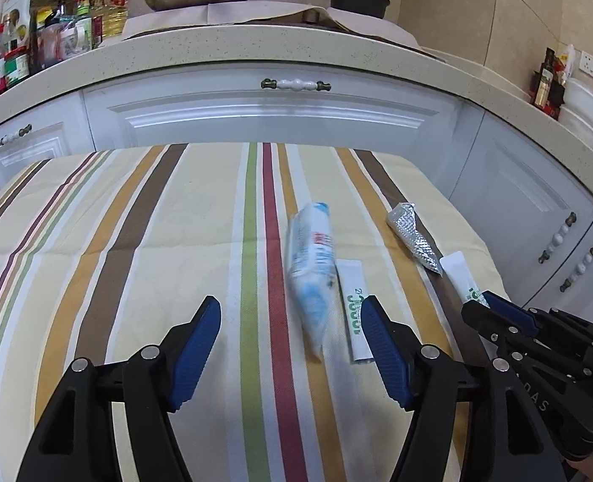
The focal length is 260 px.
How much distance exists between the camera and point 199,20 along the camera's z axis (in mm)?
338

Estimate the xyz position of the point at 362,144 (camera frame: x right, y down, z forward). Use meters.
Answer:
(0.140, -0.202, 0.510)

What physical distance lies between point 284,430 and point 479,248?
0.895ft

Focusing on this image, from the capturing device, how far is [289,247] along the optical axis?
21.8cm

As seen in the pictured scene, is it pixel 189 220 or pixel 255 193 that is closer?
pixel 189 220

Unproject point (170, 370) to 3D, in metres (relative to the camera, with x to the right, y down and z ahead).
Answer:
(-0.039, 0.041, 0.068)

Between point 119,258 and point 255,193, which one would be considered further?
point 255,193

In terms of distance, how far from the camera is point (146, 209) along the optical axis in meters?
0.24

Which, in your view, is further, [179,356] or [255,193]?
[255,193]

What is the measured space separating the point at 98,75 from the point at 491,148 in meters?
0.78

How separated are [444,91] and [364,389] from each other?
1.917 ft

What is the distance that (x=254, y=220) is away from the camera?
0.799 feet

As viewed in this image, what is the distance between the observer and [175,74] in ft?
1.07

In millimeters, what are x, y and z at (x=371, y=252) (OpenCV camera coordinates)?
(67, 11, 228)

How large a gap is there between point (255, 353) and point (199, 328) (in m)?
0.07

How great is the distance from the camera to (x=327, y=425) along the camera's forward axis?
0.12 meters

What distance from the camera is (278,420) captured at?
0.12m

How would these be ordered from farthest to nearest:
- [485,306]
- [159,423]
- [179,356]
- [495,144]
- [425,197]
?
1. [495,144]
2. [425,197]
3. [485,306]
4. [179,356]
5. [159,423]

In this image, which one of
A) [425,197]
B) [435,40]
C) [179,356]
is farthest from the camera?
[435,40]

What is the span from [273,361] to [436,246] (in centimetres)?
19.5

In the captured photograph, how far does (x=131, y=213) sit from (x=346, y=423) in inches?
10.49

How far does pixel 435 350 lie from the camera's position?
7.1 centimetres

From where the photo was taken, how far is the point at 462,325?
0.18m
